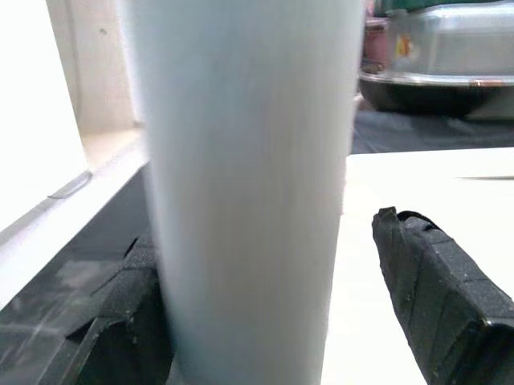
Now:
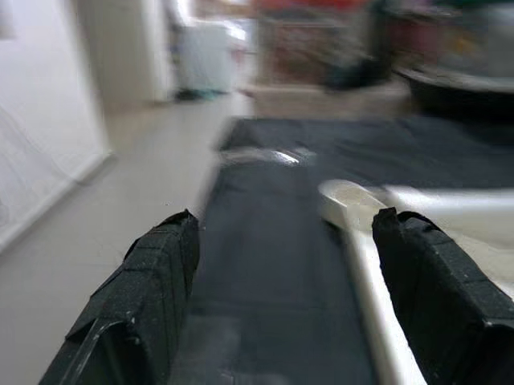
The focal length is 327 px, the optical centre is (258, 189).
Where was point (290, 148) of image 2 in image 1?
hidden
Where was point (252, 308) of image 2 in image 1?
hidden
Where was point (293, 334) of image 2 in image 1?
hidden
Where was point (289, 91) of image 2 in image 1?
hidden
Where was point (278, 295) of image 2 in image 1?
hidden
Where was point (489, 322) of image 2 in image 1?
on the gripper
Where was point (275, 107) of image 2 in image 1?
hidden
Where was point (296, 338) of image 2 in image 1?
hidden
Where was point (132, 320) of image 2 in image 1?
on the gripper
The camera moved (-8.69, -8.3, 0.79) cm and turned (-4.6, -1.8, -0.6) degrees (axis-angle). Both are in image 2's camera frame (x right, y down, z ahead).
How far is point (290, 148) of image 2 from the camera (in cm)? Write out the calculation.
Same point in image 1: hidden, so can't triangulate
Estimated depth ≈ 62.4 cm
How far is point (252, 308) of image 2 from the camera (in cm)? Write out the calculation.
Same point in image 1: hidden, so can't triangulate
Estimated depth ≈ 30.8 cm
